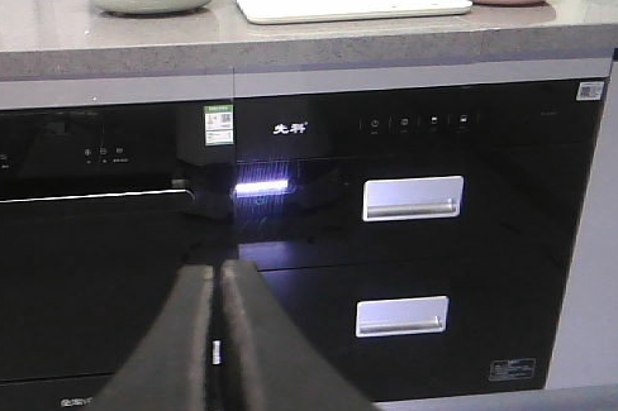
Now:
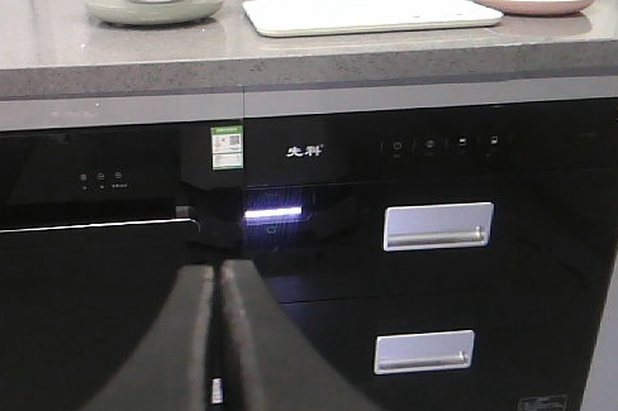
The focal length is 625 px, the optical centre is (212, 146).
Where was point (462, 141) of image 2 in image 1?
[434, 119]
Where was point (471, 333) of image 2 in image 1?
[445, 299]
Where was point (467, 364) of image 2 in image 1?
[442, 329]
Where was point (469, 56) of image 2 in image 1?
[438, 40]
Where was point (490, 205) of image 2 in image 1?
[461, 179]
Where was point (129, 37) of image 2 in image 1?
[129, 24]
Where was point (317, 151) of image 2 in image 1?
[301, 128]
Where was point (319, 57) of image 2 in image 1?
[302, 41]
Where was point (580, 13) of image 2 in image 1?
[545, 2]
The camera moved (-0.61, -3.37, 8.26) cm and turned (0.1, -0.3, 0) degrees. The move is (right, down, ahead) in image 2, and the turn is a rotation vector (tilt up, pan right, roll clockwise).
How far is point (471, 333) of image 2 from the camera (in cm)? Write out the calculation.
Match in image 1: (445, 299)
Lens distortion: small
Corrected for the turn = (445, 299) rotated by (-0.1, 0.3, 0) degrees = (449, 300)
Shift in y = 300 - 333 = -33 px
Pixels from centre = 300 - 146 = 154 px
Depth = (focal length * move down - pixels from centre * move ahead) / shift = (625 * (-3.37) - 154 * 8.26) / (-33) = (-2106.25 - 1272.04) / (-33) = -3378.29 / (-33) = 102.4 cm
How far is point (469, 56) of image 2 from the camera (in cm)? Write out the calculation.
Match in image 1: (438, 40)
Lens distortion: small
Corrected for the turn = (438, 40) rotated by (-0.1, 0.3, 0) degrees = (442, 41)
Shift in x = 442 - 469 = -27 px
Pixels from centre = 442 - 212 = 230 px
Depth = (focal length * move right - pixels from centre * move ahead) / shift = (625 * (-0.61) - 230 * 8.26) / (-27) = (-381.25 - 1899.8) / (-27) = -2281.05 / (-27) = 84.5 cm
